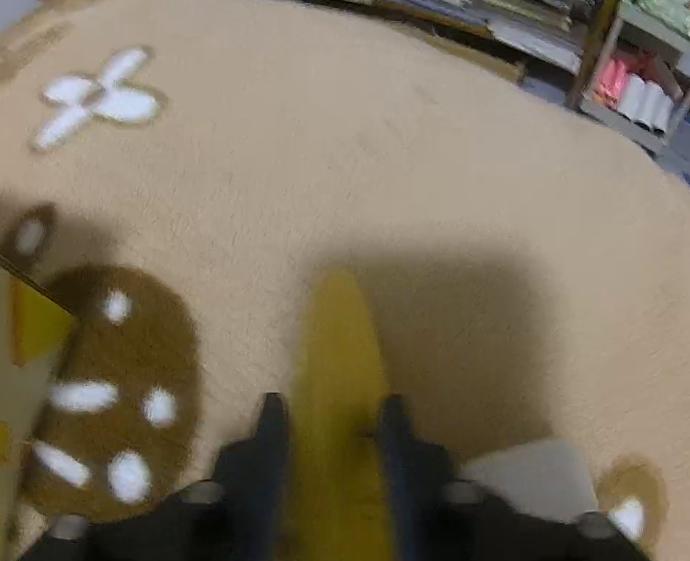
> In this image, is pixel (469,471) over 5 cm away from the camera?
yes
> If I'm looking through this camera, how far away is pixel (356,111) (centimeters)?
around 21.9 cm
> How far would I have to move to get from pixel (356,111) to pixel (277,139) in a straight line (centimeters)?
around 4.4 cm
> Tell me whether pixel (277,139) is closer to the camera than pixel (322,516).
no
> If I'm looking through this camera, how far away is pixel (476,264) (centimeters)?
around 18.0 cm
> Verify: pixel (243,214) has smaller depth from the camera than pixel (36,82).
yes
